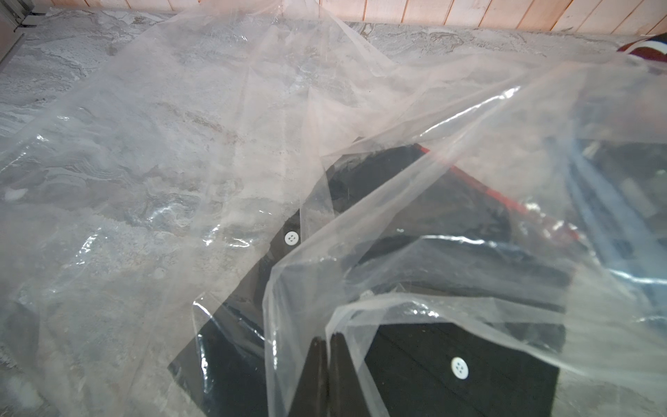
depth difference (the surface at x=101, y=33 farther than the surface at x=164, y=221):
110 mm
the surface at x=63, y=370 observed depth:
179 mm
depth of the surface at x=424, y=62:
339 mm
